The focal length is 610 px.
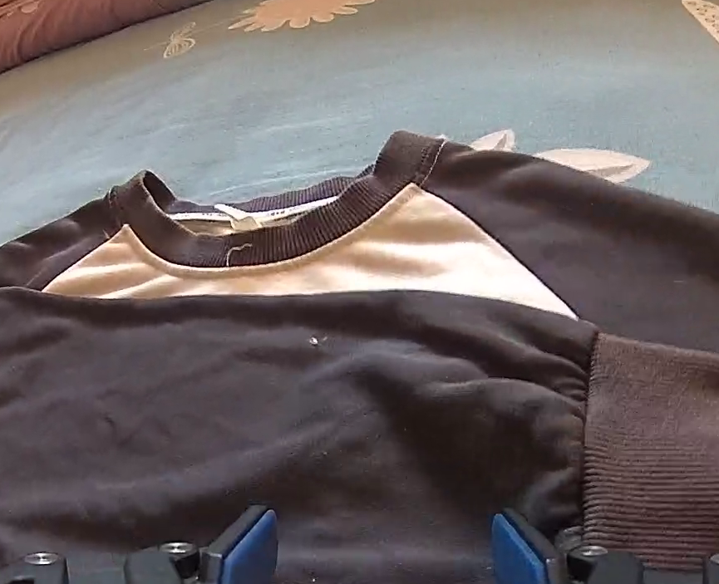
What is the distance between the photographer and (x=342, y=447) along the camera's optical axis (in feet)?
0.606

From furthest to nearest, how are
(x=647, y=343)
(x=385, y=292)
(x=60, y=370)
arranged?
(x=60, y=370), (x=385, y=292), (x=647, y=343)

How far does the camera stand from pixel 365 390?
201 millimetres

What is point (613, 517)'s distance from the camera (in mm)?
141

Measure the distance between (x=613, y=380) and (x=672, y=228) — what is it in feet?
0.287

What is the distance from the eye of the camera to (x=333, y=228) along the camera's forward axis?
0.276m

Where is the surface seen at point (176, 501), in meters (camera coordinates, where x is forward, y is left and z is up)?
(0.190, 0.061, -0.067)

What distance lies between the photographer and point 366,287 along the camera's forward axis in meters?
0.248

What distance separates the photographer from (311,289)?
257 millimetres

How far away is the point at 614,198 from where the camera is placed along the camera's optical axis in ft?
0.800

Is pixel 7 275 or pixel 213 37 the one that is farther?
pixel 213 37

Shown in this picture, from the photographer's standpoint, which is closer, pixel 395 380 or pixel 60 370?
pixel 395 380

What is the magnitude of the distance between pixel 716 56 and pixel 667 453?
33.3 centimetres

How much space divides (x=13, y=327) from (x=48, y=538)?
13.8 cm

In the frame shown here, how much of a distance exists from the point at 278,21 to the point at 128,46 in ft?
0.749

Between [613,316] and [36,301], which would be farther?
[36,301]

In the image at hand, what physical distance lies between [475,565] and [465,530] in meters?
0.010

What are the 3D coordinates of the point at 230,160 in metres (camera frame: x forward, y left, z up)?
(0.367, 0.078, 0.081)

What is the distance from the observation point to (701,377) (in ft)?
0.549

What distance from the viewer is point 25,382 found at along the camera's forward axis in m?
0.262

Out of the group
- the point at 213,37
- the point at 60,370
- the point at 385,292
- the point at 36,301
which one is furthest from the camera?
the point at 213,37

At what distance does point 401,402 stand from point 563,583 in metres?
0.107

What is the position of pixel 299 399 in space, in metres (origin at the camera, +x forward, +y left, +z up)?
(0.209, 0.021, -0.037)
